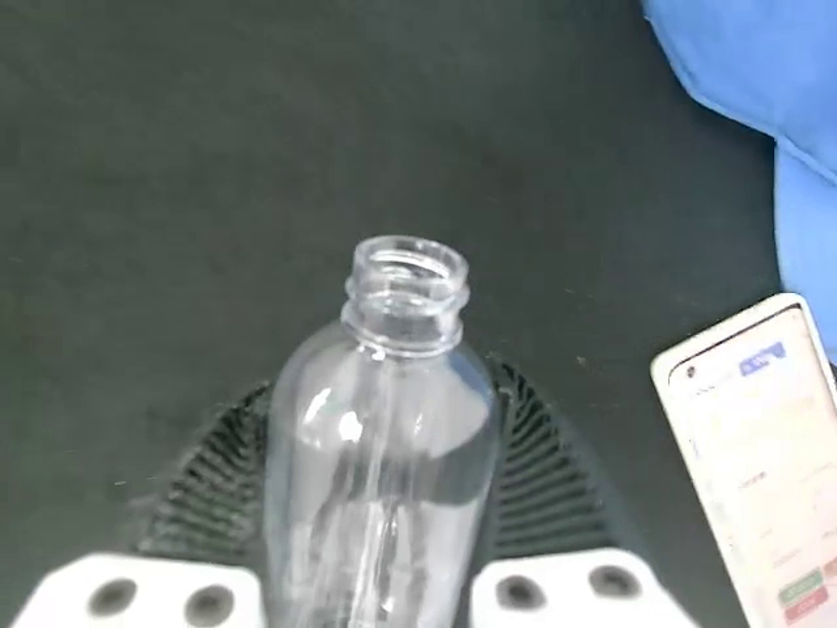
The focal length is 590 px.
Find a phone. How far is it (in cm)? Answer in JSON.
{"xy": [746, 389], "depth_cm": 24.9}
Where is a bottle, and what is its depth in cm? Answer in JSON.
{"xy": [385, 428], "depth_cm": 11.2}
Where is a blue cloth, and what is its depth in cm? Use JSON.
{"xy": [753, 59], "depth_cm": 22.5}
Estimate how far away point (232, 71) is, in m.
0.21
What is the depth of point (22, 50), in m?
0.20
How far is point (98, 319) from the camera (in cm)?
21.3
